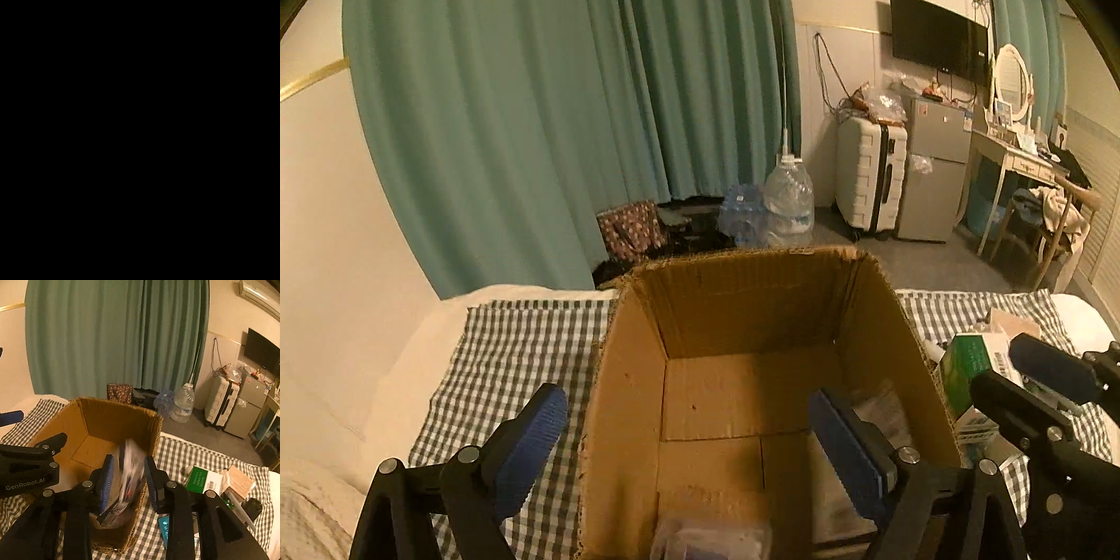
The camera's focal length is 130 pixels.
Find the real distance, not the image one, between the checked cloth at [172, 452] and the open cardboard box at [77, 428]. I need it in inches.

11.2

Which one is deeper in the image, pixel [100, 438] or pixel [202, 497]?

pixel [100, 438]

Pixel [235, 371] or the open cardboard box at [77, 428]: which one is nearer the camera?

open cardboard box at [77, 428]

